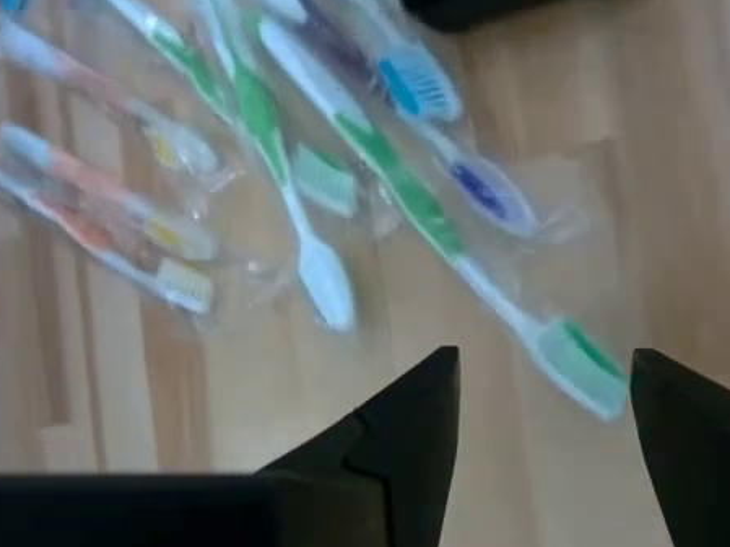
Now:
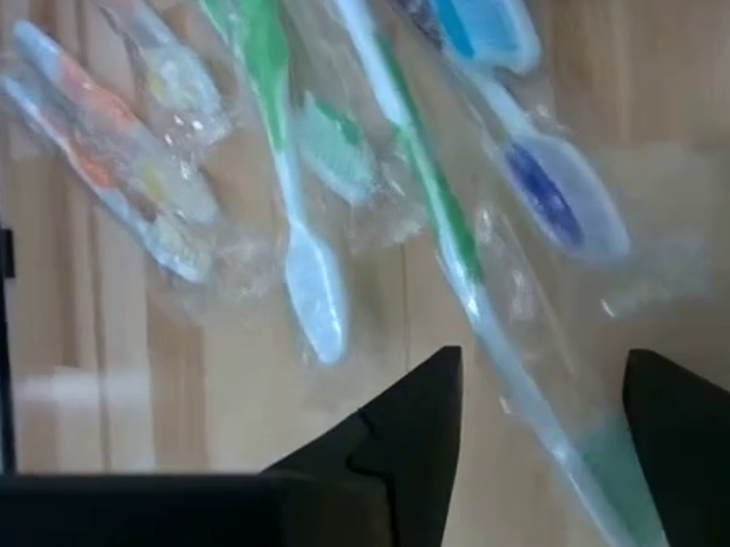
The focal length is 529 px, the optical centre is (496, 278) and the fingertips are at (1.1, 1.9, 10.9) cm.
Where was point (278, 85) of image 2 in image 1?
[276, 139]
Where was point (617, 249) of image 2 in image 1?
[528, 218]
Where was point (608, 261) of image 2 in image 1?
[524, 231]
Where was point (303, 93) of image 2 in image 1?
[295, 143]
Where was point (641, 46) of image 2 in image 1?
[525, 100]
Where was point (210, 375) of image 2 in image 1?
[213, 384]
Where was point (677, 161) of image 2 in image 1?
[557, 165]
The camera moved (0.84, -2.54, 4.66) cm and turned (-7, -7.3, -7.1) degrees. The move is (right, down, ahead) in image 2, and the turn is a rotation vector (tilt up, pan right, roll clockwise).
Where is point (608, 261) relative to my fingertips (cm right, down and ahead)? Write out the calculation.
Match in image 1: (524, 231)
Lens distortion: small
Corrected for the turn = (524, 231) rotated by (7, 7.3, 7.1) degrees = (603, 172)
Shift in y = 172 - 261 = -89 px
Pixels from centre = 172 - 278 = -106 px
Depth = (focal length * move down - pixels from centre * move ahead) / shift = (529 * (-2.54) - (-106) * 4.66) / (-89) = (-1343.66 - (-493.96)) / (-89) = -849.7 / (-89) = 9.5 cm
Right of the camera = (x - centre x) * depth / focal length = (608 - 496) * 9.5 / 529 = 2.0 cm
Down from the camera = (y - centre y) * depth / focal length = (261 - 278) * 9.5 / 529 = -0.3 cm
Offset = (right, down, depth) - fingertips = (2.0, -0.3, 9.5) - (1.1, 1.9, 10.9) = (0.9, -2.2, -1.4) cm
Between the fingers? no
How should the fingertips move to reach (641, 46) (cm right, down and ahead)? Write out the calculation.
Match in image 1: (525, 100)
Lens distortion: small
Corrected for the turn = (525, 100) rotated by (7, 7.3, 7.1) degrees = (624, 30)
Shift in x = 624 - 641 = -17 px
Pixels from centre = 624 - 496 = 128 px
Depth = (focal length * move right - pixels from centre * move ahead) / shift = (529 * 0.84 - 128 * 4.66) / (-17) = (444.36 - 596.48) / (-17) = -152.12 / (-17) = 8.9 cm
Right of the camera = (x - centre x) * depth / focal length = (641 - 496) * 8.9 / 529 = 2.4 cm
Down from the camera = (y - centre y) * depth / focal length = (46 - 278) * 8.9 / 529 = -3.9 cm
Offset = (right, down, depth) - fingertips = (2.4, -3.9, 8.9) - (1.1, 1.9, 10.9) = (1.3, -5.8, -2.0) cm
Between the fingers? no
